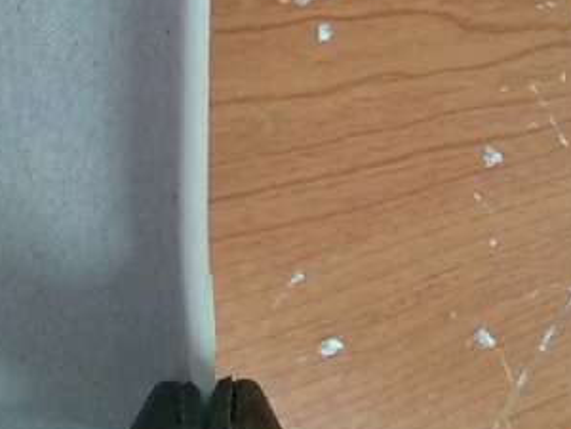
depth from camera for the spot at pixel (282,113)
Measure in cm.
In this image, the depth of the spot at pixel (282,113) is roughly 16.4 cm.
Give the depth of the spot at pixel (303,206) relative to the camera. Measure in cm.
Along the camera's viewing axis, the spot at pixel (303,206) is 16.8 cm out.
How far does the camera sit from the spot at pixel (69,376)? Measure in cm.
The spot at pixel (69,376) appears at a camera distance of 12.2 cm.
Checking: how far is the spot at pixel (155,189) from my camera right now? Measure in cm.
Relative to the camera, the spot at pixel (155,189) sits at a depth of 12.6 cm.
